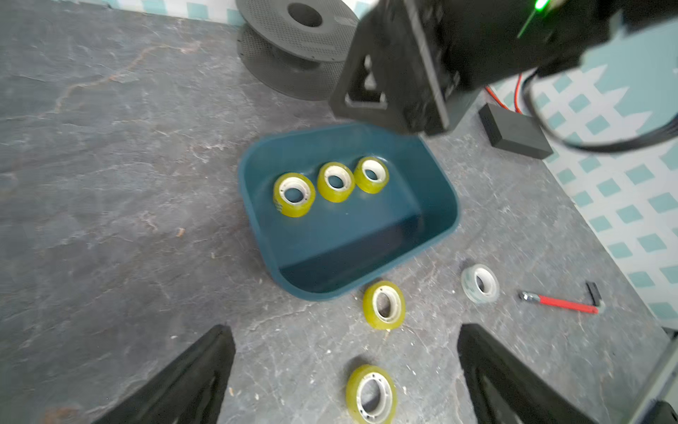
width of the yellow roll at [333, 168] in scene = 0.047 meters
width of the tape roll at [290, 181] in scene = 0.049 meters
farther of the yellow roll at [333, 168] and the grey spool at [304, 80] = the grey spool
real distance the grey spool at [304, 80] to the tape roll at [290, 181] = 0.198 meters
